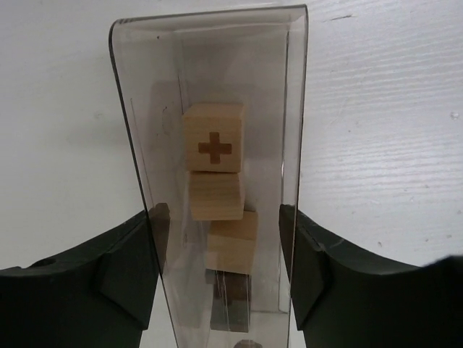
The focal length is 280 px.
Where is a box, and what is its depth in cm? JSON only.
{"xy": [177, 61], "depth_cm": 16.0}
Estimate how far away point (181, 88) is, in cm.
16.5
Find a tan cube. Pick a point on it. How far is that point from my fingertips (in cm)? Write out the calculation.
Where the fingertips would meet: at (222, 209), depth ≈ 14.9 cm
Tan cube: at (232, 239), depth ≈ 16.8 cm
Ahead = object depth - fingertip depth = 16.8 - 14.9 = 1.9 cm
Right of the fingertips ≈ 0.5 cm
Down from the fingertips ≈ 2.0 cm
Distance = √(ahead² + right² + down²) = √(1.9² + 0.5² + 2.0²) = 2.8 cm
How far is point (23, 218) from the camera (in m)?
0.231
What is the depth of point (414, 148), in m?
0.164
